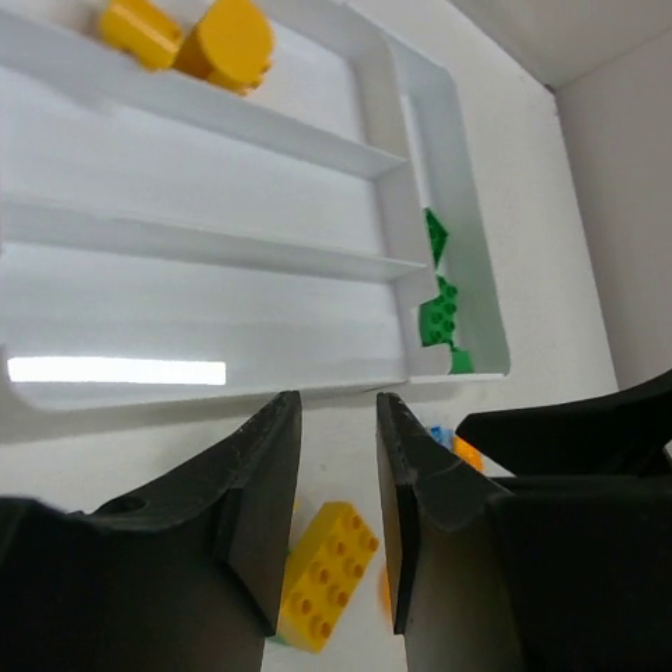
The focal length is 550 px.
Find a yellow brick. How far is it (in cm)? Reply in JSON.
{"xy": [328, 560], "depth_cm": 26.0}
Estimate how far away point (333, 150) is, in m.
0.360
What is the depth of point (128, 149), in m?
0.271
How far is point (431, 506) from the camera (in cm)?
7.3
